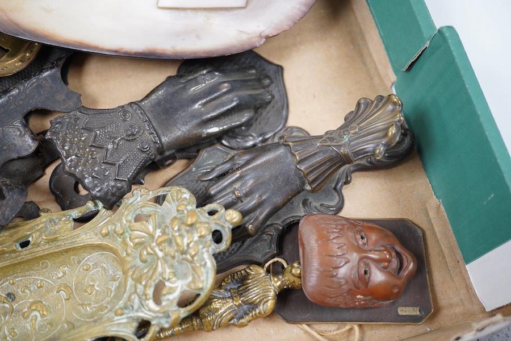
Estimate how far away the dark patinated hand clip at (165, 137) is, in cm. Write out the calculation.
Opposite edges: (49, 183), (283, 82)
Real size ≈ 14.2 cm
Size in pixels = sqrt((283 - 49)^2 + (183 - 82)^2) = 255 px
Focal length ≈ 640 px
Distance = focal length * real size / size in pixels = 640 * 14.2 / 255 = 35.6 cm
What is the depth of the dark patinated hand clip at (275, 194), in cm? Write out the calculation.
Opposite edges: (214, 257), (412, 133)
Real size ≈ 12.2 cm
Size in pixels = sqrt((412 - 214)^2 + (257 - 133)^2) = 234 px
Distance = focal length * real size / size in pixels = 640 * 12.2 / 234 = 33.4 cm
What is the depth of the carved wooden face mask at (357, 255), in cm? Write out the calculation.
Opposite edges: (300, 261), (416, 261)
Real size ≈ 5.6 cm
Size in pixels = 416 - 300 = 116 px
Distance = focal length * real size / size in pixels = 640 * 5.6 / 116 = 30.9 cm
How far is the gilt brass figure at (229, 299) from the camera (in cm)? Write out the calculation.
Opposite edges: (156, 337), (300, 266)
Real size ≈ 8.1 cm
Size in pixels = sqrt((300 - 156)^2 + (337 - 266)^2) = 161 px
Distance = focal length * real size / size in pixels = 640 * 8.1 / 161 = 32.2 cm
